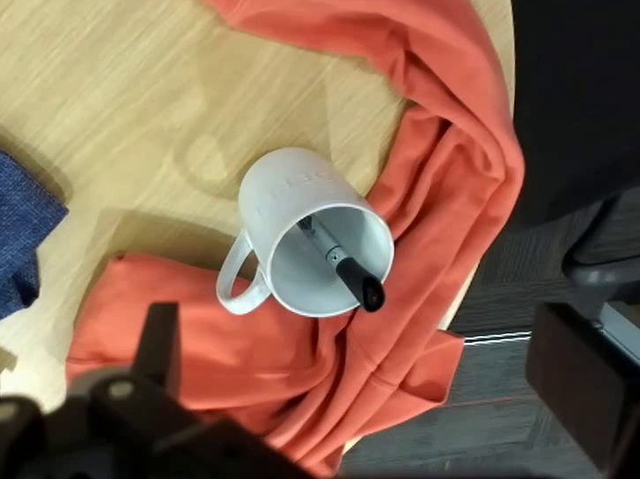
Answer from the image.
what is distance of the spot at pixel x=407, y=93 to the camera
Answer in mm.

about 515 mm

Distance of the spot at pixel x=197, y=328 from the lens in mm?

about 519 mm

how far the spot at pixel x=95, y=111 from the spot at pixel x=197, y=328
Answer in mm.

about 188 mm

